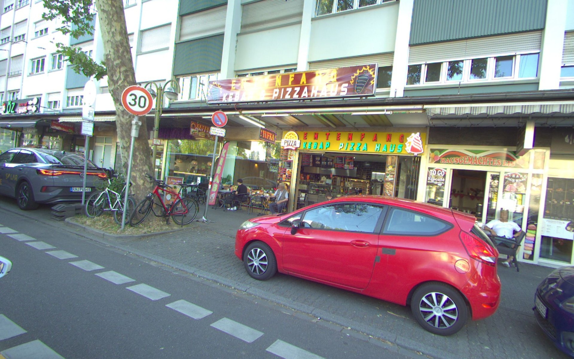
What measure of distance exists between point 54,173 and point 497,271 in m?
9.32

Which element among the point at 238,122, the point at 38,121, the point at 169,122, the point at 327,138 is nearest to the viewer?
the point at 327,138

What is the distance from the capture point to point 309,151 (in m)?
10.7

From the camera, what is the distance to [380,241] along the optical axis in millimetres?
3737

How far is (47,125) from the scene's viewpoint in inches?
811

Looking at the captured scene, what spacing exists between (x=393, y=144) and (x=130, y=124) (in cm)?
726

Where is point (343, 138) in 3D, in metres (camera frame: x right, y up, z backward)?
(1.88, 1.59, -10.04)

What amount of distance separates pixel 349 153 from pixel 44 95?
23640mm

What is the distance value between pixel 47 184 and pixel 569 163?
44.2ft

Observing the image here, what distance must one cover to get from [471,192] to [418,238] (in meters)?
11.2

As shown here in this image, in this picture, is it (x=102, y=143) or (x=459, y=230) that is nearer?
(x=459, y=230)

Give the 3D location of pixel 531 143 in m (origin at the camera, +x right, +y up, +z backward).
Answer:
(5.33, 0.94, -6.46)

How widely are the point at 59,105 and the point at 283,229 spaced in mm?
22232

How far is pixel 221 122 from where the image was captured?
798 centimetres

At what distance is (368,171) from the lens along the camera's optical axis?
1553cm

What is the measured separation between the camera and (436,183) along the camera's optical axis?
8.65 metres

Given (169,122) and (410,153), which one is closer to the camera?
(410,153)

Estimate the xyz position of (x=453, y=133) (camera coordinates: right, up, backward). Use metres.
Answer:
(4.73, 1.49, -8.42)

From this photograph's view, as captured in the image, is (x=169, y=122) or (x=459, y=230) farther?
(x=169, y=122)

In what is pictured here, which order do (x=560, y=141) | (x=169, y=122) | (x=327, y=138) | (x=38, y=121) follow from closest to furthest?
(x=560, y=141)
(x=327, y=138)
(x=169, y=122)
(x=38, y=121)

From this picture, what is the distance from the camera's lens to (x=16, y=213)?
7.38 meters

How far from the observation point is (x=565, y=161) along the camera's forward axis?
25.5 feet

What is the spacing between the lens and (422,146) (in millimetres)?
8754
